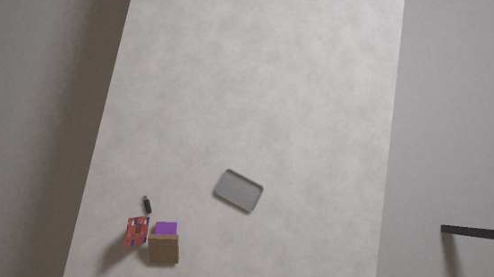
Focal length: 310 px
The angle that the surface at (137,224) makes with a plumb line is 11°.
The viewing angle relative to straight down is 13°.
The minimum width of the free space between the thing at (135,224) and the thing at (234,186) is 7 in.
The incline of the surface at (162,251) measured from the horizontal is 31°.
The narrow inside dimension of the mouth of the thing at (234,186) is 3 in.
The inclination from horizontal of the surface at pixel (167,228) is 0°.
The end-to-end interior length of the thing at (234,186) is 4 in.
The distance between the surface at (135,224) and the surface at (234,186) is 11 in.
